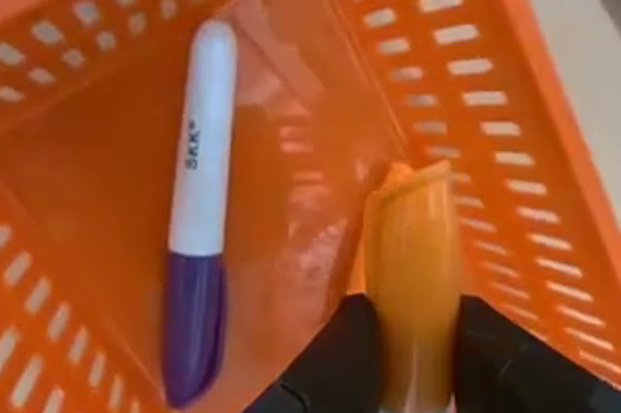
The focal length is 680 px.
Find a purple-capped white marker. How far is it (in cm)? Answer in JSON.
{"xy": [196, 274], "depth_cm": 15.2}
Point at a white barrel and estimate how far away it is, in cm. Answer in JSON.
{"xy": [210, 86], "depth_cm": 14.8}
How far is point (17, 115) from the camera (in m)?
0.142
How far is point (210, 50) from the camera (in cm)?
14.7
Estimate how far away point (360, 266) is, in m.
0.172
